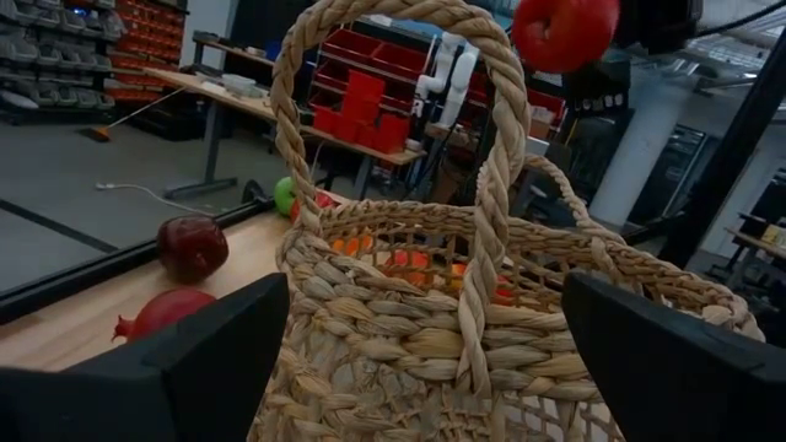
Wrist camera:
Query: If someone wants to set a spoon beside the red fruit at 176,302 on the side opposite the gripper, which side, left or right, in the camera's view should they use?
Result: left
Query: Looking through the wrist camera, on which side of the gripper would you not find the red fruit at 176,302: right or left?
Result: right
